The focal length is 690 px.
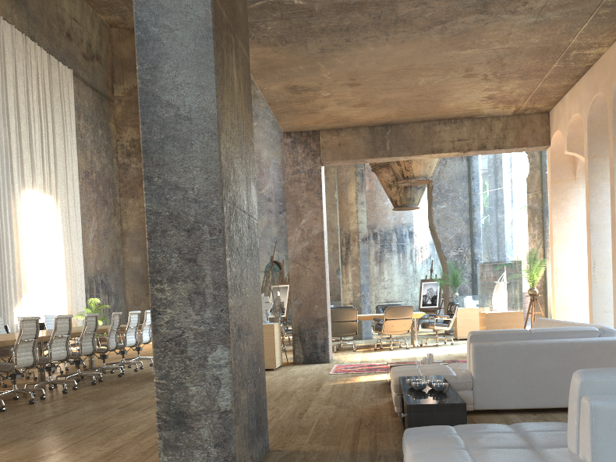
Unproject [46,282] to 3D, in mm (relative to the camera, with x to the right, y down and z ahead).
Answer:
(-7407, 1440, 19263)

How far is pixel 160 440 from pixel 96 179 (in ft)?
70.6

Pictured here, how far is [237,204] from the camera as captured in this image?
4198 mm

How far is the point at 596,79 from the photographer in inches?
355

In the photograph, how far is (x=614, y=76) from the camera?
8331mm

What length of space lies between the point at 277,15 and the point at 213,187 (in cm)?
375

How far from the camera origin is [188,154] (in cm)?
384

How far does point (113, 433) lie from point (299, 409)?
181 centimetres

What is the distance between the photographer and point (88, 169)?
23.4m

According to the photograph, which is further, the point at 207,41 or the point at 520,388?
the point at 520,388

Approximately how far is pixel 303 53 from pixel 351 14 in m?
1.10

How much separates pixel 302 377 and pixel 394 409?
11.6 feet

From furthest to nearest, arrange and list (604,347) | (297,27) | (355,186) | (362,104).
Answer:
(355,186), (362,104), (297,27), (604,347)

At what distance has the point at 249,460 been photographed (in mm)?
4021

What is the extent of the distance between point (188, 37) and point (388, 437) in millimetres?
3078

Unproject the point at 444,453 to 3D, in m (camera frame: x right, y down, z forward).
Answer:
(0.59, 0.96, 2.87)

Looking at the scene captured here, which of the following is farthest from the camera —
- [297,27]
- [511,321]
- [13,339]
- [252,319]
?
[511,321]

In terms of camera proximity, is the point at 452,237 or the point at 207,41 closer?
the point at 207,41

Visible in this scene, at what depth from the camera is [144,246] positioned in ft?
86.4

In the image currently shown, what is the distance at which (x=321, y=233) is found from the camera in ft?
37.6

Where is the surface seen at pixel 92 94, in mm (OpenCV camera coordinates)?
(-7436, -4651, 24410)

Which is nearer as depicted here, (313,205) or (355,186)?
(313,205)

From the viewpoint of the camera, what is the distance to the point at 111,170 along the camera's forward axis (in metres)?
25.5
